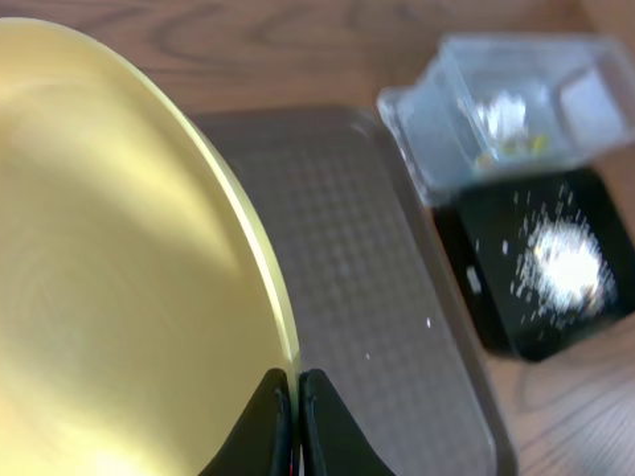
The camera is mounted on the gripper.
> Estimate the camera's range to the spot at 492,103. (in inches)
20.5 in
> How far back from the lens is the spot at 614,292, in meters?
0.570 m
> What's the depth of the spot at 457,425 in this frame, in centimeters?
41.2 cm
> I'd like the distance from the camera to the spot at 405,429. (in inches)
15.3 in
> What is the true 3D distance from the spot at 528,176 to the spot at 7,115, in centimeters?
55.6 cm
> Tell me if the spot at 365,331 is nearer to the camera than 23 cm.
No
